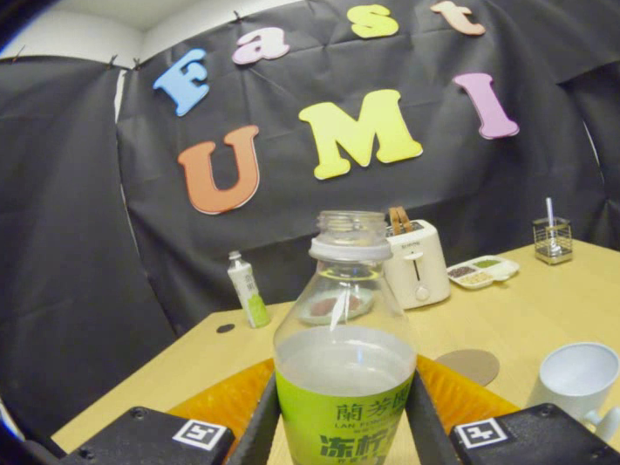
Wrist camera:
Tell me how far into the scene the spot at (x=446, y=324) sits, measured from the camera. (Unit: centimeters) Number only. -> 42.1
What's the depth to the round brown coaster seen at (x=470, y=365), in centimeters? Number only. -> 28.6
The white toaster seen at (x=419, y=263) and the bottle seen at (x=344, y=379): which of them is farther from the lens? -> white toaster
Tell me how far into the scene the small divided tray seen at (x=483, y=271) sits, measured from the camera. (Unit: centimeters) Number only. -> 56.6
